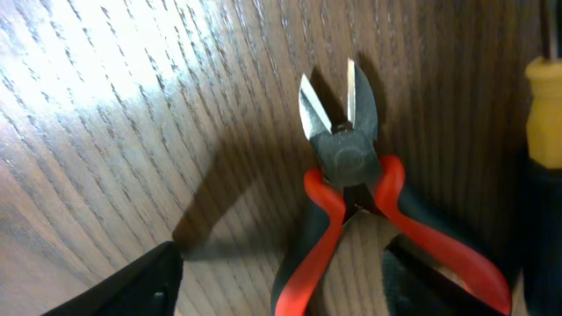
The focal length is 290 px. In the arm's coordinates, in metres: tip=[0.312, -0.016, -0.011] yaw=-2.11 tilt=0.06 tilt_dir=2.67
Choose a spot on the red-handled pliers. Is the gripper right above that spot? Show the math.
Red-handled pliers: at (354, 172)
Going straight down, the gripper lands at: (280, 259)
Offset right in the picture ≈ 0.017 m
Offset up in the picture ≈ 0.039 m
Picture right, in the arm's axes = (cos(yaw), sin(yaw)) = (cos(-2.11), sin(-2.11)) = (-0.513, -0.858)
Picture up, in the arm's axes = (-sin(yaw), cos(yaw)) = (0.858, -0.513)
Move = offset right × picture right + offset up × picture up = 0.017 × (-0.513, -0.858) + 0.039 × (0.858, -0.513) = (0.025, -0.035) m
New position = tip + move = (0.312, -0.016) + (0.025, -0.035) = (0.337, -0.051) m
Length of the move = √(0.025² + (-0.035)²) = 0.043 m
Lined up (within 0.02 m)? 0.043 ≥ 0.02, so no
